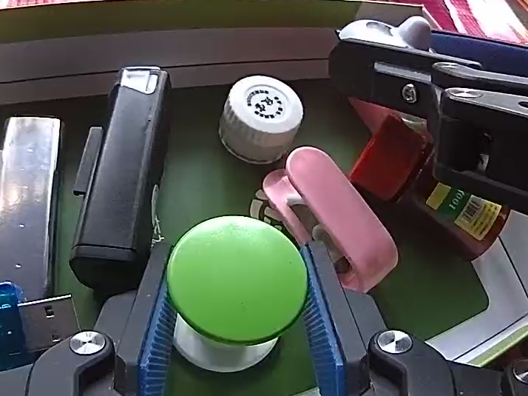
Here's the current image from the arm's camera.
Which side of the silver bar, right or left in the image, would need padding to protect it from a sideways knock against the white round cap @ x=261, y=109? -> Right
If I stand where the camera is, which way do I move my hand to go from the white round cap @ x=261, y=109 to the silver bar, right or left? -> Left
